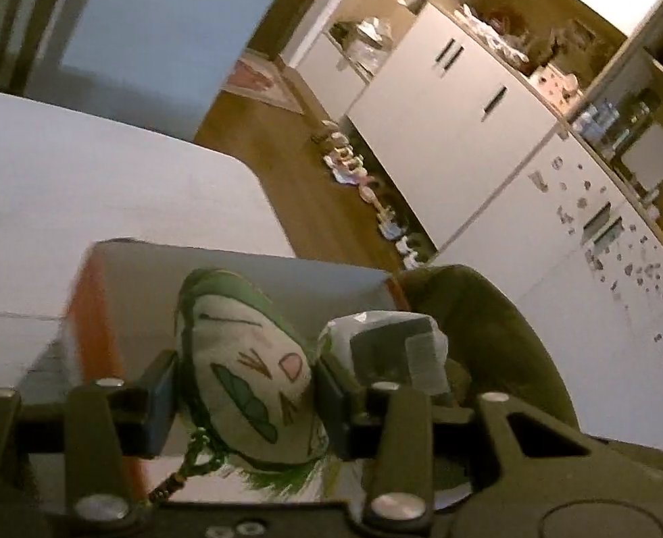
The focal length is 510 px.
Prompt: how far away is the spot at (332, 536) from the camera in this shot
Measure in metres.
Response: 0.057 metres

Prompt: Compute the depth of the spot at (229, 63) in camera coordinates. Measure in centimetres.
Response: 125.0 centimetres

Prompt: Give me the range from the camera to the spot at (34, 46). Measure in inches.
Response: 33.2 inches

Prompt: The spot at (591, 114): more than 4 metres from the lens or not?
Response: no

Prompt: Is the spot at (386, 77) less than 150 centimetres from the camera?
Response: no

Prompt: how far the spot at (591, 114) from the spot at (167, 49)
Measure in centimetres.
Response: 151.0 centimetres

